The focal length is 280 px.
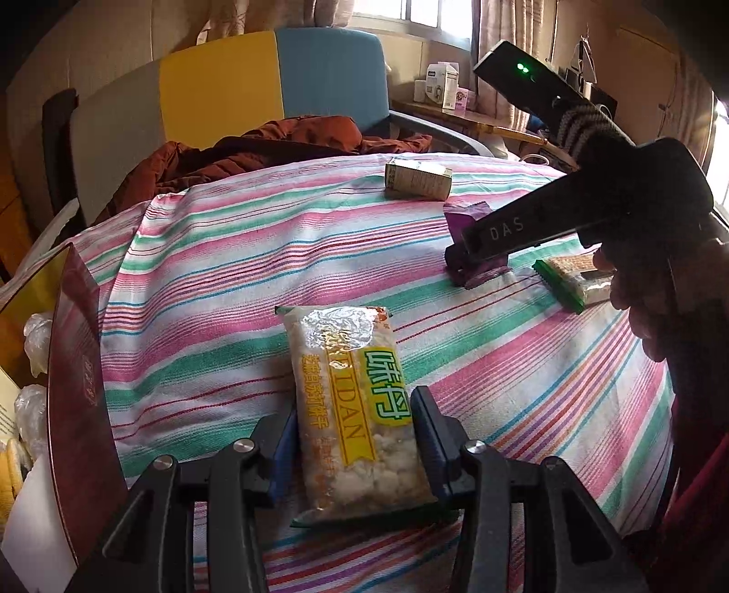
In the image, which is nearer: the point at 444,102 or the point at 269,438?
the point at 269,438

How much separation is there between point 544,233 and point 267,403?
13.9cm

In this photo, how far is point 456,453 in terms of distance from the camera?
0.245 ft

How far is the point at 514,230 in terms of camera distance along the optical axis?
0.10 meters

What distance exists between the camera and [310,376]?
10.6 cm

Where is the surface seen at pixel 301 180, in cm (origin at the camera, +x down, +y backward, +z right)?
(-16.1, -29.5, -6.6)

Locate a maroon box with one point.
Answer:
[78,411]

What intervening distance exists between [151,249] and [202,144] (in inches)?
26.29

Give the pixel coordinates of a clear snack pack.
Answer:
[356, 411]

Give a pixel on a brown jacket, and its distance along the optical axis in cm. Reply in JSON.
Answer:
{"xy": [283, 142], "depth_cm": 39.6}

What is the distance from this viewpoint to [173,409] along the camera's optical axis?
0.365 ft

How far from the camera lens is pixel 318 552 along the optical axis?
3.01 inches

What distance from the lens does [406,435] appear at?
0.313 ft

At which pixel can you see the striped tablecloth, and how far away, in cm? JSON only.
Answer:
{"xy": [219, 283], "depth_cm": 17.3}

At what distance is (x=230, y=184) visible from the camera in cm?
29.3

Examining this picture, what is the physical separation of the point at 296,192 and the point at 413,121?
704mm

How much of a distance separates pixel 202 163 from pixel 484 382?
538 mm

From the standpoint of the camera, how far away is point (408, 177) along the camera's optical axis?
0.894ft

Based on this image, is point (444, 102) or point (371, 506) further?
point (444, 102)

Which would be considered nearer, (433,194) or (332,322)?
(332,322)

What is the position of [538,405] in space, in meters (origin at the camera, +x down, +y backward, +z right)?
(0.046, -0.122, 0.096)
